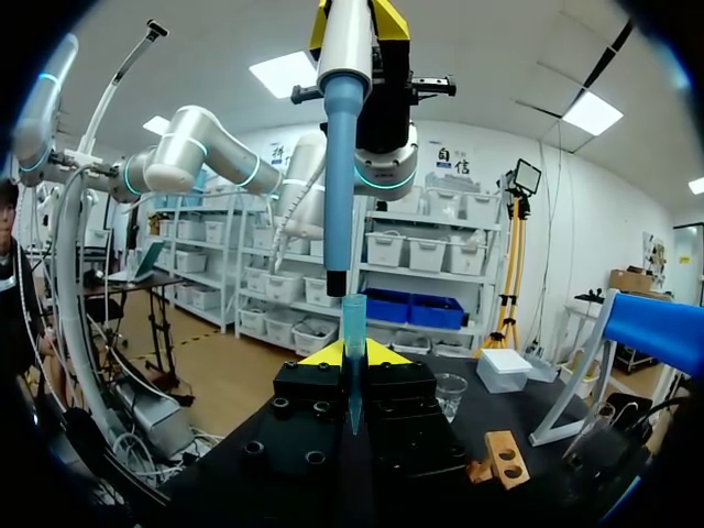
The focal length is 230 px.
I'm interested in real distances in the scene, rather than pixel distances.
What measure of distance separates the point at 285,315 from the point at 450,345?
5.361ft

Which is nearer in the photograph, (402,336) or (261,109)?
(402,336)

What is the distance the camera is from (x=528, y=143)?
1.93 metres

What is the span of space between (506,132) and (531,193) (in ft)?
4.04

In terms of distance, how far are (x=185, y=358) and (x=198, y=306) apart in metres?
1.08

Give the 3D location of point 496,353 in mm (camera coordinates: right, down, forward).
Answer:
(358, 247, 479)

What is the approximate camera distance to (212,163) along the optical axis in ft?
1.46

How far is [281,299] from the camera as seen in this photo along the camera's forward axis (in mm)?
1884

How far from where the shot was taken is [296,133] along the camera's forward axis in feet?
8.51

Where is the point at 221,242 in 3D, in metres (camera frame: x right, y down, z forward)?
(-1.474, -0.162, 2.228)

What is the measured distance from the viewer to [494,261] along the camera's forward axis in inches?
76.24

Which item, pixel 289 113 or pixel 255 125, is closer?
pixel 289 113

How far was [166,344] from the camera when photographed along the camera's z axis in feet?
3.41

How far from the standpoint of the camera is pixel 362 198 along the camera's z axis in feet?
6.01

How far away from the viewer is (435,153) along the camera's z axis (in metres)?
2.21

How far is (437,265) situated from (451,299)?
0.61 m

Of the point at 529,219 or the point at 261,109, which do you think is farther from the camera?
the point at 261,109
